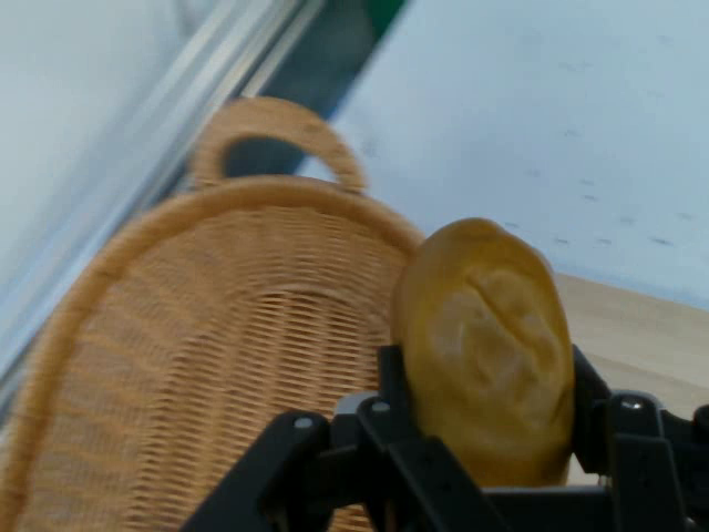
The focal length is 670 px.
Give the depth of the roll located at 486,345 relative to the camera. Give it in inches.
6.1
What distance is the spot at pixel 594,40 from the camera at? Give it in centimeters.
49.9
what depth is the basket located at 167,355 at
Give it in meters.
0.427
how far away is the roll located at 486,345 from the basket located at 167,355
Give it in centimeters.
31.3
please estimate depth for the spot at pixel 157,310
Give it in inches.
16.9
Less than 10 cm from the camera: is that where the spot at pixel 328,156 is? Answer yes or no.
no
